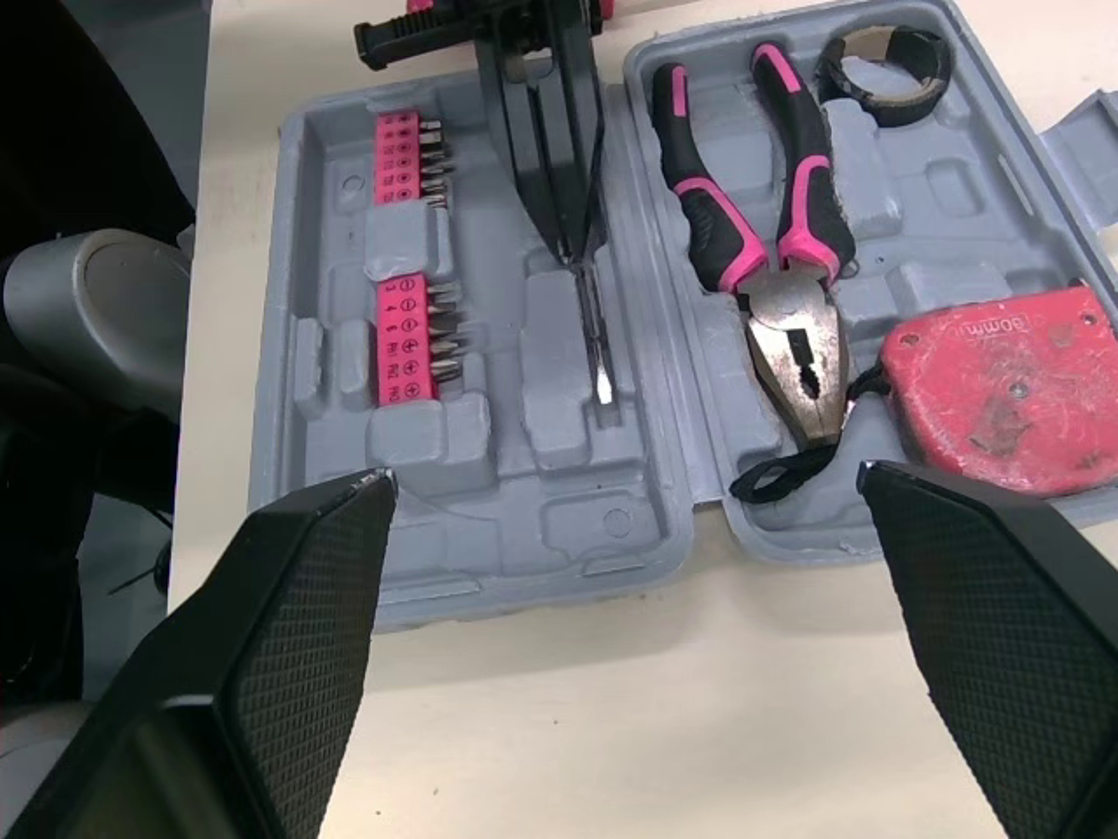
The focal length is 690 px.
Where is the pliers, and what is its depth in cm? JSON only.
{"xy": [790, 315], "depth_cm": 19.9}
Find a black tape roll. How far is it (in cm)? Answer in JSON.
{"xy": [921, 53], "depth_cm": 24.1}
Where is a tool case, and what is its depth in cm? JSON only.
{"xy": [542, 497], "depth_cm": 19.3}
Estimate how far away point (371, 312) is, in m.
0.23
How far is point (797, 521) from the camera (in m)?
0.18
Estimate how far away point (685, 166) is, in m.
0.23
